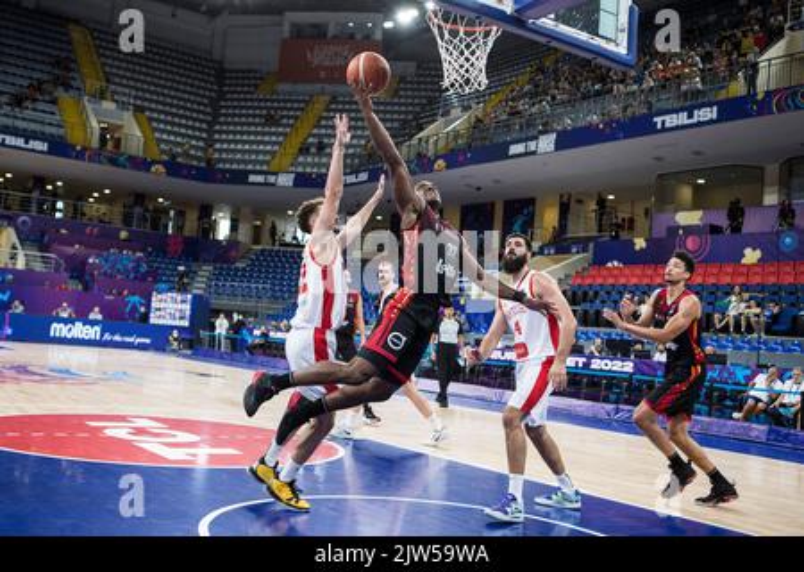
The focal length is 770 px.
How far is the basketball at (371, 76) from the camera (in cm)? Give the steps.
Edges: (346, 73), (391, 73)
Real size ~ 28.2 cm
Apparent size = 391 - 346 = 45 px
Distance = focal length * real size / apparent size = 770 * 28.2 / 45 = 482.5 cm
